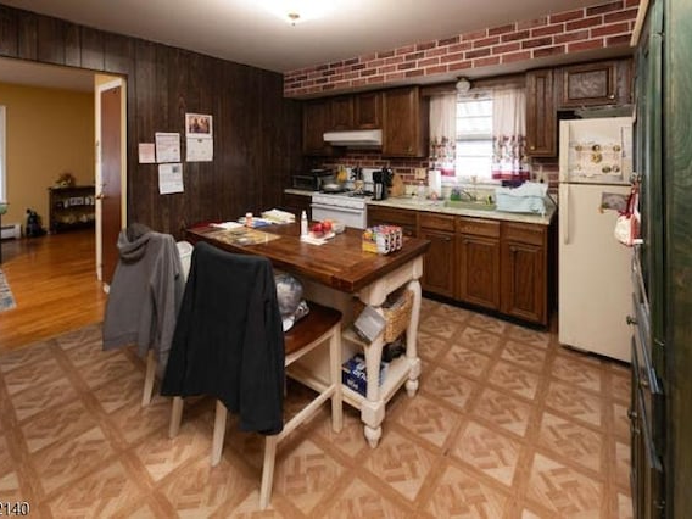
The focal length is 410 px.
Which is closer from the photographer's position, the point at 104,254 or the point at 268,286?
the point at 268,286

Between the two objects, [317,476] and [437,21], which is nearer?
[317,476]

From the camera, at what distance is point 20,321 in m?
3.46

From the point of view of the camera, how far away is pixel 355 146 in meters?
4.87

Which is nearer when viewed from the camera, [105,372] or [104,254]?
[105,372]

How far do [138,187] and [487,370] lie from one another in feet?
10.7

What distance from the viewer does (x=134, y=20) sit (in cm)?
311

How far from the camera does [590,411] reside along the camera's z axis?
7.24 feet

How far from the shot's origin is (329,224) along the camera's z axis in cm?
254

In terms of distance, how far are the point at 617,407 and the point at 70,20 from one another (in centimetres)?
449

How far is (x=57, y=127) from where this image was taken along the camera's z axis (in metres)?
6.95

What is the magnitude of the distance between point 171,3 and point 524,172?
3094 millimetres

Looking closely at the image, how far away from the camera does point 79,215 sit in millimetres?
7354

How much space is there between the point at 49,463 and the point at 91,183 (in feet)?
22.5

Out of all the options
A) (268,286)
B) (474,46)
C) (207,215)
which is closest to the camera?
(268,286)

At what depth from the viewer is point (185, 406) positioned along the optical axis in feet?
7.51

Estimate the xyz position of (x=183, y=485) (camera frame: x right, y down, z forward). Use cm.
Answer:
(-68, 95, 173)

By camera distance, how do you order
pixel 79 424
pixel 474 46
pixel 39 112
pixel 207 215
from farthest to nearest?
pixel 39 112 > pixel 207 215 > pixel 474 46 > pixel 79 424

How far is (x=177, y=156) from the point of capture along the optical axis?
3927 mm

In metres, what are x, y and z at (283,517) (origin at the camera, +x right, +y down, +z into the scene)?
(-0.24, 0.99, 1.58)

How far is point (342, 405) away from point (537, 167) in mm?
2747

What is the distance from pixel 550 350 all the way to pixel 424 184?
2154 mm

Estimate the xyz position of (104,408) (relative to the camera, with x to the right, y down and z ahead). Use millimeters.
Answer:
(-1321, 816, 2271)
